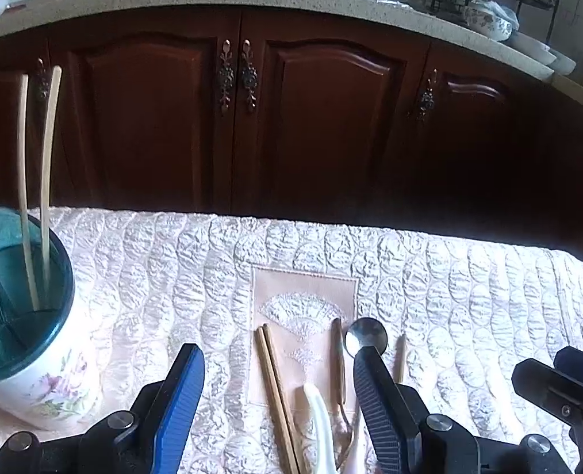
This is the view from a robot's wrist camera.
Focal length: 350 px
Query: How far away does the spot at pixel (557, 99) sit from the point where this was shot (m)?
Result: It's roughly 0.694 m from the lens.
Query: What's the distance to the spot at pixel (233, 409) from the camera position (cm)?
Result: It's roughly 25.3 cm from the lens.
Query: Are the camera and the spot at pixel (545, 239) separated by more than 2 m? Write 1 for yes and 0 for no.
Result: 0
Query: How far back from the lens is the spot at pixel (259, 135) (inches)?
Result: That's 29.7 in.
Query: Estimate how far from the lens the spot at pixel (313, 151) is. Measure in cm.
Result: It's roughly 80.0 cm from the lens.
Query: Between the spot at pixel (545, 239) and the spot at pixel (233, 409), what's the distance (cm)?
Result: Around 94.8 cm, point to point.
